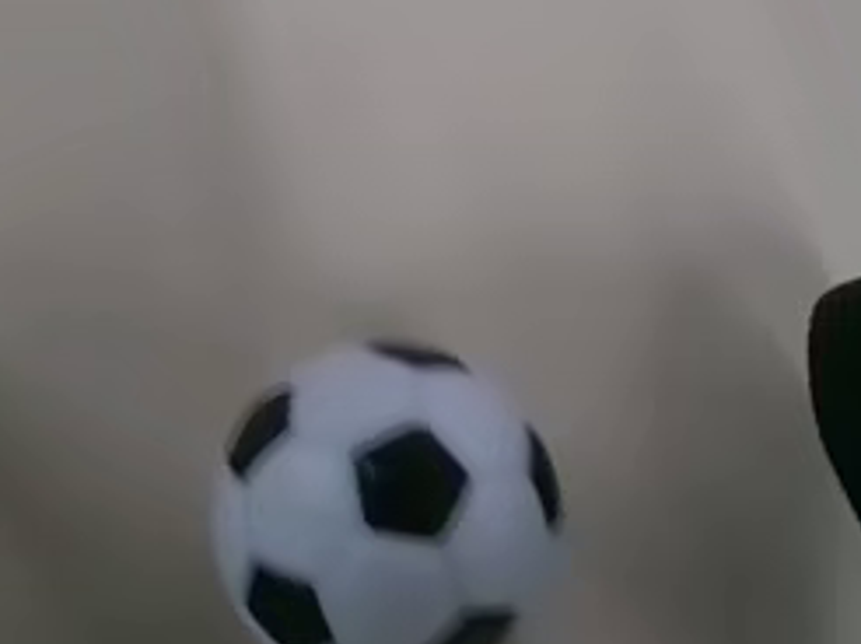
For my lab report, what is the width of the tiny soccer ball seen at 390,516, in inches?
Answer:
It's about 0.9in across.
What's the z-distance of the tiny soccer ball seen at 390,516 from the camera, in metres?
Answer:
Close to 0.089m.
